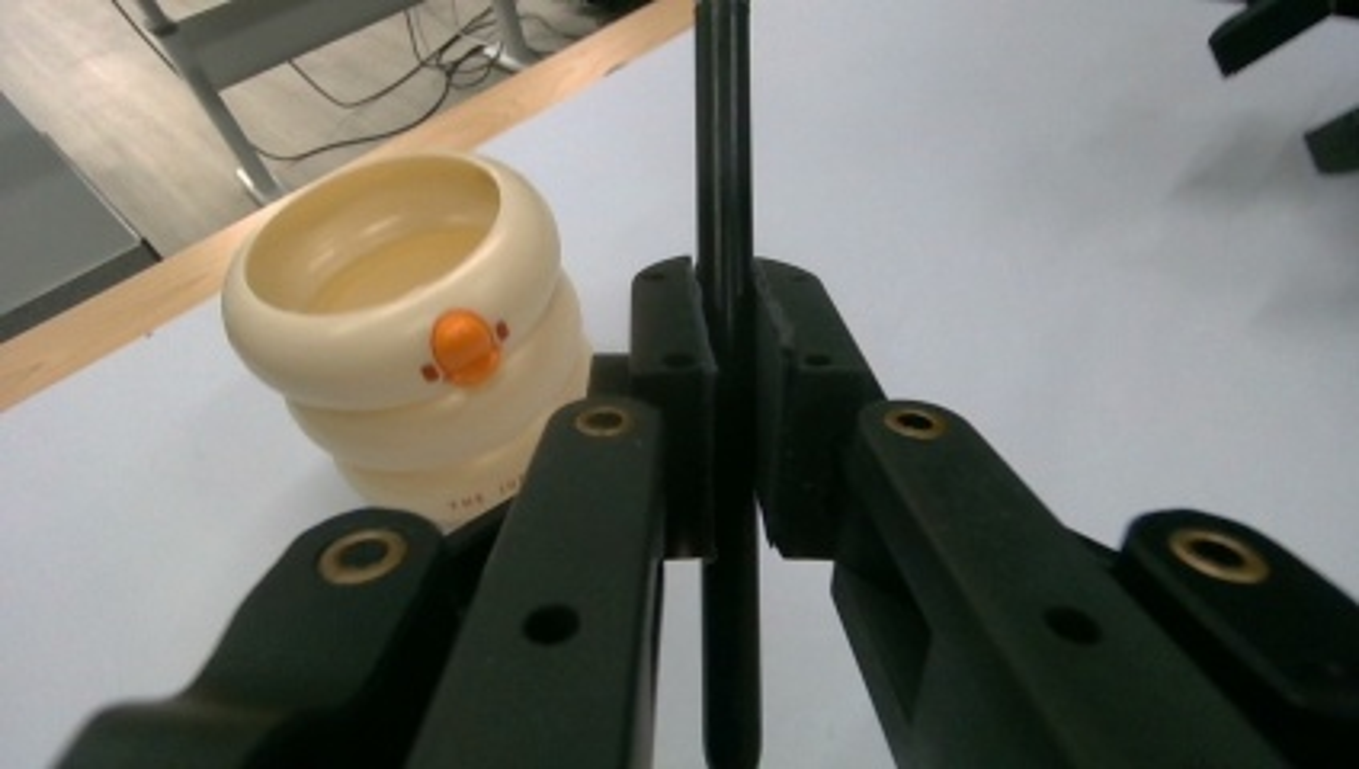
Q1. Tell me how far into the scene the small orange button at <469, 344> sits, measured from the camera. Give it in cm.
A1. Approx. 19 centimeters.

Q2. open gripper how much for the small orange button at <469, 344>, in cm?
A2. Approx. 2 centimeters.

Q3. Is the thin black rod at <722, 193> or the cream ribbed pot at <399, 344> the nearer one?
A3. The thin black rod.

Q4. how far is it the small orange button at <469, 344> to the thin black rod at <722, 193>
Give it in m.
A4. Approx. 0.10 meters.

